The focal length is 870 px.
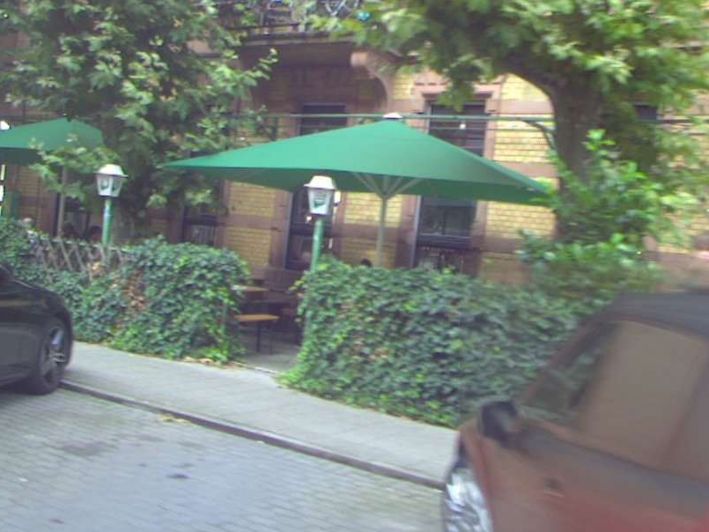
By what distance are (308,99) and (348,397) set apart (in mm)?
6980

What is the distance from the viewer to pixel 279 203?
46.4 feet

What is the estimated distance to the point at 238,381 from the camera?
8.66m

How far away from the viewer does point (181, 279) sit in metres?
9.85

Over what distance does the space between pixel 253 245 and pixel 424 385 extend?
7.12 m

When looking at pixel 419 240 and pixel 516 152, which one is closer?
pixel 516 152

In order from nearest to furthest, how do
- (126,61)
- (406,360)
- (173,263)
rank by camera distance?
(406,360) < (173,263) < (126,61)

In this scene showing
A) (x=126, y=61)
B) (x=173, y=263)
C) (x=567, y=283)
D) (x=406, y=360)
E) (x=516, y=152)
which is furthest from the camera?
(x=516, y=152)

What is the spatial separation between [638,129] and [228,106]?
18.8ft

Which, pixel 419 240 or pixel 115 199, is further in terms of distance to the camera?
pixel 419 240

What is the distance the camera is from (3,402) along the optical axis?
7.07 meters

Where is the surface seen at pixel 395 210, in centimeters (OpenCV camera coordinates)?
(61, -80, 1297)

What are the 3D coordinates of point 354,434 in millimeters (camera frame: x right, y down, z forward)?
(-5, 1293, 6863)

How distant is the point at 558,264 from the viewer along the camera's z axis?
7138mm

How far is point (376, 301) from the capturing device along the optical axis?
8.45 metres

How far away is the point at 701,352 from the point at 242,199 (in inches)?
488

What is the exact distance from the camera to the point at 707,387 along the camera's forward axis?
8.26 ft

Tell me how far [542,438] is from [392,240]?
9604 mm

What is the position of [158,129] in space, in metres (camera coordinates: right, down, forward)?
(-2.64, -1.77, 11.74)

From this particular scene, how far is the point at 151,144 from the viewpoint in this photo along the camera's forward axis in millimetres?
11677

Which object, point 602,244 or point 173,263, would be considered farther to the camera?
point 173,263

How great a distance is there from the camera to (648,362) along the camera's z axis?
9.42 feet

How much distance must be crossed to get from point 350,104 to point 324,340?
5694mm
